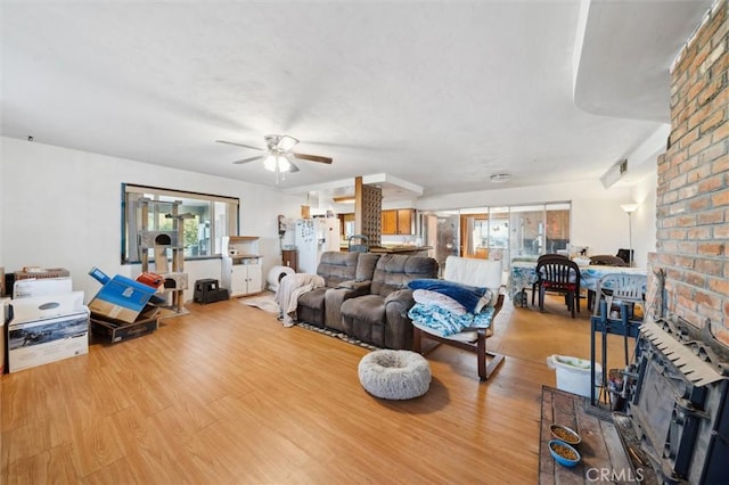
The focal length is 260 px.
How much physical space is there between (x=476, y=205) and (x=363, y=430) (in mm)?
6350

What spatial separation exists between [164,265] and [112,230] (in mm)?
897

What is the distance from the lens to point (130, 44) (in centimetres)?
163

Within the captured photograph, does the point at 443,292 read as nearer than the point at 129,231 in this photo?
Yes

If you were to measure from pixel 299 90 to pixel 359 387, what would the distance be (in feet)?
8.21

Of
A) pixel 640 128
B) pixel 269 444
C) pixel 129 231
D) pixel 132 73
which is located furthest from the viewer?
pixel 129 231

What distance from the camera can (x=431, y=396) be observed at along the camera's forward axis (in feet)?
6.85

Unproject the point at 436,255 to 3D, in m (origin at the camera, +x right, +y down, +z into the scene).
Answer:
(2.23, 0.40, 8.07)

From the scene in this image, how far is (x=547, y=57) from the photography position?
172cm

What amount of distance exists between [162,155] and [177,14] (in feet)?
10.7

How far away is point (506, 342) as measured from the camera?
319 centimetres

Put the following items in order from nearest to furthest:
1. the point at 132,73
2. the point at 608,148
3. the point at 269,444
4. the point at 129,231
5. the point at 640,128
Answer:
the point at 269,444
the point at 132,73
the point at 640,128
the point at 608,148
the point at 129,231

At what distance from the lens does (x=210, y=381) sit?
225 centimetres

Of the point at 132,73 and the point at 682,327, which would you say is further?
the point at 132,73

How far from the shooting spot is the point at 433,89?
83.7 inches

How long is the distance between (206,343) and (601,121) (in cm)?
494

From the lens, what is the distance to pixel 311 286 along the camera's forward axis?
390cm

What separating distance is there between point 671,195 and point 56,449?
12.7ft

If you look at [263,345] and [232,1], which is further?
[263,345]

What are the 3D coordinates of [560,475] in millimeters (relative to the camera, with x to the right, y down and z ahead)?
(991, 1175, 1319)

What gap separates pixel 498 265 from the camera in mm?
2867

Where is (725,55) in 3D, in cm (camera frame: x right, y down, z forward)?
(151, -78, 109)

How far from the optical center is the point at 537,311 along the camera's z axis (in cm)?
448
